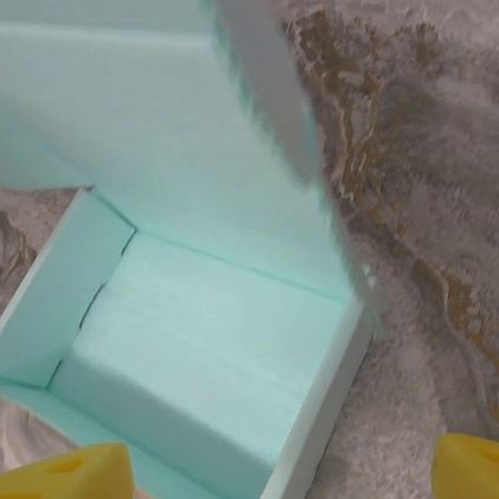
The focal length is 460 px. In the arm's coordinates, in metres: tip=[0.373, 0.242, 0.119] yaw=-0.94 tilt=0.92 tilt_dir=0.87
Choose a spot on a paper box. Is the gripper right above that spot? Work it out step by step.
Paper box: at (215, 368)
Where the gripper would land: (358, 480)
Error right in the picture ≈ -0.061 m
Error up in the picture ≈ 0.050 m
Picture right, in the arm's axes = (cos(yaw), sin(yaw)) = (cos(-0.94), sin(-0.94)) = (0.590, -0.808)
Picture up, in the arm's axes = (-sin(yaw), cos(yaw)) = (0.808, 0.590)
Move = error right × picture right + error up × picture up = -0.061 × (0.590, -0.808) + 0.050 × (0.808, 0.590) = (0.004, 0.079) m
New position = tip + move = (0.373, 0.242) + (0.004, 0.079) = (0.377, 0.321) m
Distance to move = √(0.004² + 0.079²) = 0.079 m
Lined up (within 0.02 m)? 0.079 ≥ 0.02, so no
